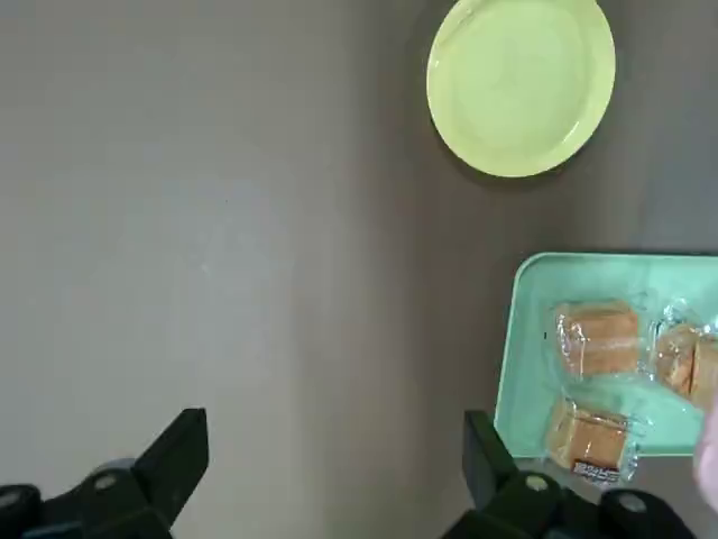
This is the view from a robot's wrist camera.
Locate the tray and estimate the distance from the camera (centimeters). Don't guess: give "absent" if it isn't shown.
(526, 337), 51.4 cm
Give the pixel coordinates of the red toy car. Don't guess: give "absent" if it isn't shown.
absent
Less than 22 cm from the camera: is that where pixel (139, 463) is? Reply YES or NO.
YES
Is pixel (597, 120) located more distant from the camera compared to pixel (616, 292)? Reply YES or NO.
NO
